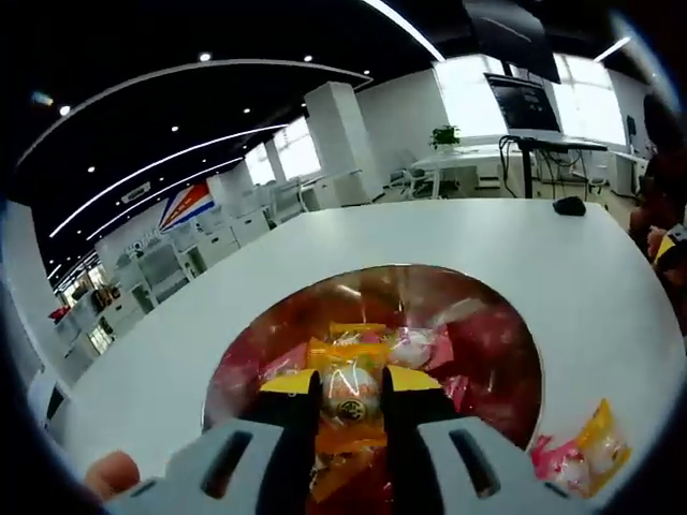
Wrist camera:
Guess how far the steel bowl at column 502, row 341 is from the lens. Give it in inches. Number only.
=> 4.3
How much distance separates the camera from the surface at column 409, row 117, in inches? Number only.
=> 156.0
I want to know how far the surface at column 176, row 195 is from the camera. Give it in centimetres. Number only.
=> 518.4
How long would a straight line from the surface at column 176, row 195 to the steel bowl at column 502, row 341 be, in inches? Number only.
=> 304.2
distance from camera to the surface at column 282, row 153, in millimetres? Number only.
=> 5411
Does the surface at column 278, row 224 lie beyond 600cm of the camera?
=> No.
